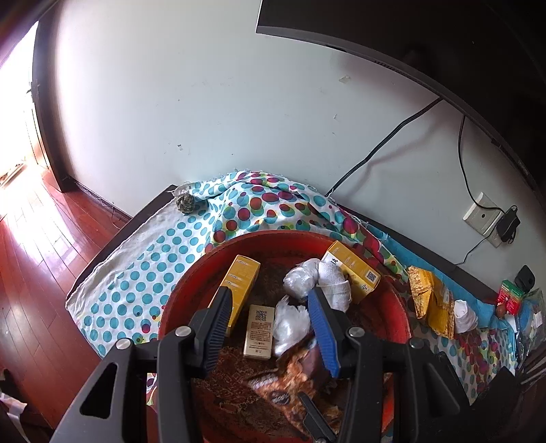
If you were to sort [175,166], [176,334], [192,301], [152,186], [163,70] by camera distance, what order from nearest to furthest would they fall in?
[176,334], [192,301], [163,70], [175,166], [152,186]

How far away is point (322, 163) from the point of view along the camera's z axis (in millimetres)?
403

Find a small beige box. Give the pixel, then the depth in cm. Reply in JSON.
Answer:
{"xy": [259, 331], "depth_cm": 21.3}

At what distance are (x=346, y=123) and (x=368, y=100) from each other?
6.5cm

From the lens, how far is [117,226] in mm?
983

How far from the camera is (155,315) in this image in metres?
0.35

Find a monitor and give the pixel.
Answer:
(443, 44)

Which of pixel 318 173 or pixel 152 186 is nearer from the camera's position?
pixel 318 173

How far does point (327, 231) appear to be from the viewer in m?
0.34

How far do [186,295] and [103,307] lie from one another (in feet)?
0.95

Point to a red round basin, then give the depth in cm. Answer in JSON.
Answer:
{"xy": [190, 276], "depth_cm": 23.2}

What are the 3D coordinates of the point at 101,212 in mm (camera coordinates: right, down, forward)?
(-1104, -155, 1042)

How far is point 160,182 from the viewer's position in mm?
640

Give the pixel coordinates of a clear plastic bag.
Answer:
(290, 324)

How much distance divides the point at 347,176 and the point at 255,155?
20.8cm

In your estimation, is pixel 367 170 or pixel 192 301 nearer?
pixel 192 301

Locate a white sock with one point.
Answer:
[463,317]

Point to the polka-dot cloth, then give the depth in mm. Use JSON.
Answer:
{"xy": [143, 266], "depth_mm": 416}

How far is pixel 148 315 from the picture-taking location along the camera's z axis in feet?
1.14

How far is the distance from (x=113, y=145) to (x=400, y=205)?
0.99m

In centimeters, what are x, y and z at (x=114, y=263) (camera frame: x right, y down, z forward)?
(-37.0, 6.7, 39.7)

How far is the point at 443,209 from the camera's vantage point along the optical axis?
340 millimetres

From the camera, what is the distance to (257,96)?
1.162 ft
